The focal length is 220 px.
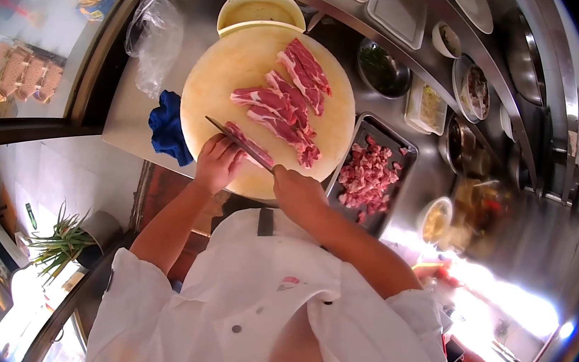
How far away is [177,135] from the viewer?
510 mm

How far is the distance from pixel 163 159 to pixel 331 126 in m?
0.479

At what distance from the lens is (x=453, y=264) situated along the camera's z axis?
2.441 metres

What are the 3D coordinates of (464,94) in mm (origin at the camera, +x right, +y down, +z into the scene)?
(520, -238, 440)

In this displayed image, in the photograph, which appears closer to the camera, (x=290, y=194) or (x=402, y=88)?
(x=290, y=194)

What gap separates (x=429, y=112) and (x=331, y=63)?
47.4cm

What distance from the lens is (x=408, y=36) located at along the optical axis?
0.401m

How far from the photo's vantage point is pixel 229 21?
0.497m

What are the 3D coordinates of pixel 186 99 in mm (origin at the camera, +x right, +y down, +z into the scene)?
(-255, -202, 470)

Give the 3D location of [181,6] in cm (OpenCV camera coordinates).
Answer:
(-35.9, -59.1, 48.8)

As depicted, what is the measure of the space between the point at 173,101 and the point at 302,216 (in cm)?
44.0

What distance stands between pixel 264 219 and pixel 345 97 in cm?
39.3

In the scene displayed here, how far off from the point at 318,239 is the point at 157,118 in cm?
50.9

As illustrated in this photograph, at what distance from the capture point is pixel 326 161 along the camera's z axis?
589mm

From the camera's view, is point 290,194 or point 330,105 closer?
point 290,194

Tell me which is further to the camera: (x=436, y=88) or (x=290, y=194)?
(x=436, y=88)

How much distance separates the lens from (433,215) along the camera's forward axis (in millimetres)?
762

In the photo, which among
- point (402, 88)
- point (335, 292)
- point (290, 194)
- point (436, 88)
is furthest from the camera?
point (402, 88)

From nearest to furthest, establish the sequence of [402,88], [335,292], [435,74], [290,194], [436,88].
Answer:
[335,292], [290,194], [435,74], [436,88], [402,88]

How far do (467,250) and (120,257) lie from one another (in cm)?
145.7

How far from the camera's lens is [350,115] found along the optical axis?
0.579 m

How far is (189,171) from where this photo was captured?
56.0cm

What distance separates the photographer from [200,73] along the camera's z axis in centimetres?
45.9
